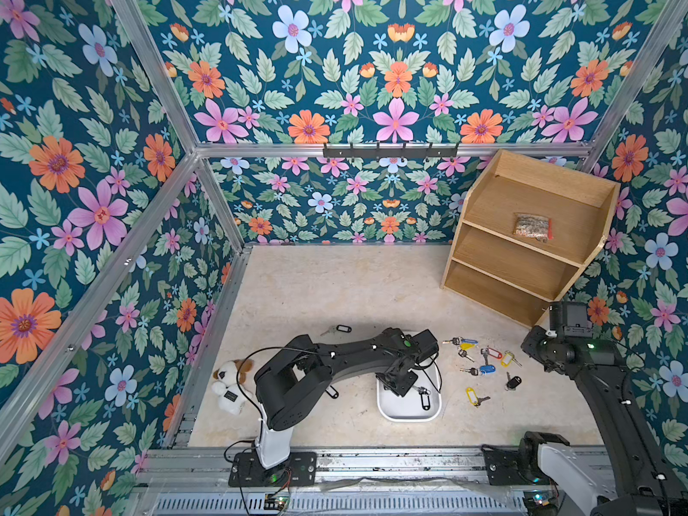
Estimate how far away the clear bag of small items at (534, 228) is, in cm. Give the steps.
Edge pixels: (514, 225), (554, 231)
True span ≈ 9.7 cm
Apparent span = sqrt((554 - 514)^2 + (231 - 225)^2) = 40 px
Focal length ≈ 310 px
Depth = focal length * true span / apparent span = 310 * 9.7 / 40 = 75.2 cm
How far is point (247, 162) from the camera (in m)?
1.00
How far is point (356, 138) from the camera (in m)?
0.94
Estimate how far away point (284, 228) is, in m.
1.22
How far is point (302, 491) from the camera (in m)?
0.72
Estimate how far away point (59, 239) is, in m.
0.57
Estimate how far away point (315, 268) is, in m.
1.16
